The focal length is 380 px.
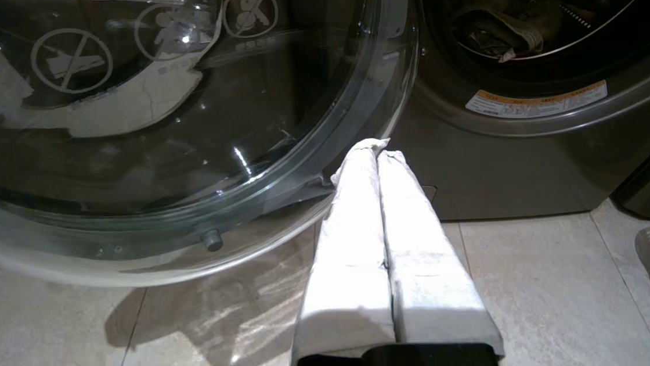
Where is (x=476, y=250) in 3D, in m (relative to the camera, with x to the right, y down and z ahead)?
(0.349, 0.154, 0.840)

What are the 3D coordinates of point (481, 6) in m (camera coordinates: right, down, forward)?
(0.280, -0.317, 0.649)

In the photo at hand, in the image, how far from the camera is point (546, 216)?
894mm

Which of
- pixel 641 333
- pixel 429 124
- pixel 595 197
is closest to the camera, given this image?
pixel 429 124

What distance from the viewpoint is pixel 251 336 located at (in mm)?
732

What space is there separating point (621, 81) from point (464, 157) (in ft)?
0.936

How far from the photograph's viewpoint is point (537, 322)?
737 mm

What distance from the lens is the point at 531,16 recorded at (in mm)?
686

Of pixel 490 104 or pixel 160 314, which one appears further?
pixel 160 314

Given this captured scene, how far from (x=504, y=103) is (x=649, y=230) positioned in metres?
0.587

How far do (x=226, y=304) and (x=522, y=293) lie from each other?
622 mm

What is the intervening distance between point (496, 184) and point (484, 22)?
0.320 m

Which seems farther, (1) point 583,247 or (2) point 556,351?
(1) point 583,247

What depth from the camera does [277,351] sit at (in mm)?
714

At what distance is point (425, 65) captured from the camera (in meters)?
0.581

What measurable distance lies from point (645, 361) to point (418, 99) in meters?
0.675

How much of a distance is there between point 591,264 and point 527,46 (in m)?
0.522

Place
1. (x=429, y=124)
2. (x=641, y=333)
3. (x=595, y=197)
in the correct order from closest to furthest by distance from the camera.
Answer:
1. (x=429, y=124)
2. (x=641, y=333)
3. (x=595, y=197)

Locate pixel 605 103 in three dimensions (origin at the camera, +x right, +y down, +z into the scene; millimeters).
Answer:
(494, -141, 628)

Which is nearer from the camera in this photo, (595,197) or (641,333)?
(641,333)

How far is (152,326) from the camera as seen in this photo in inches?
29.34

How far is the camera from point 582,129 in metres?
0.646

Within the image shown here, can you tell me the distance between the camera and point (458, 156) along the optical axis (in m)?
0.695
